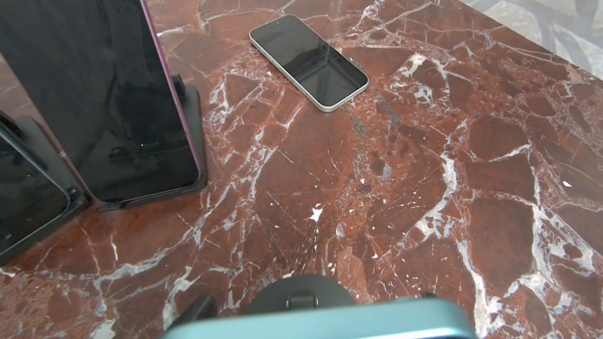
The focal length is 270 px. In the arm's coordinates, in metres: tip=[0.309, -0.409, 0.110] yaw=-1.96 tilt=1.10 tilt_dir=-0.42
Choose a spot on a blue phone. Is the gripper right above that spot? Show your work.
Blue phone: pixel (310, 336)
Spot straight below the gripper: (305, 336)
Offset right in the image ≈ -0.004 m
Offset up in the image ≈ -0.010 m
Image right, in the arm's axes = (cos(yaw), sin(yaw)) = (cos(-1.96), sin(-1.96)) = (-0.379, -0.925)
Image up, in the arm's axes = (-sin(yaw), cos(yaw)) = (0.925, -0.379)
Move = offset right × image right + offset up × image up = -0.004 × (-0.379, -0.925) + (-0.010) × (0.925, -0.379) = (-0.008, 0.007) m
Target = tip + move = (0.309, -0.409) + (-0.008, 0.007) = (0.301, -0.402) m
Distance to move = √((-0.008)² + 0.007²) = 0.011 m
Lined up (within 0.02 m)? 0.011 < 0.02, so yes
